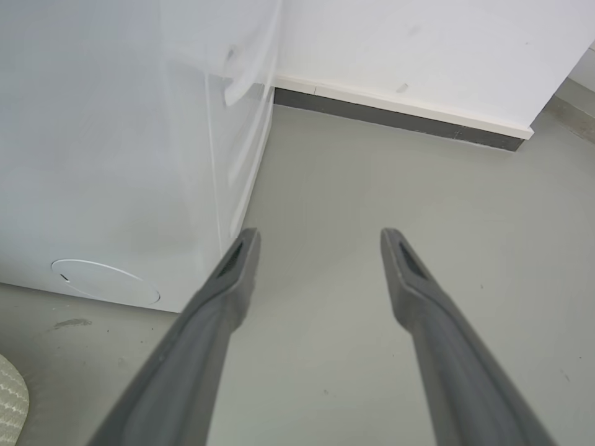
* **pixel of the large white washing machine:** <74, 154>
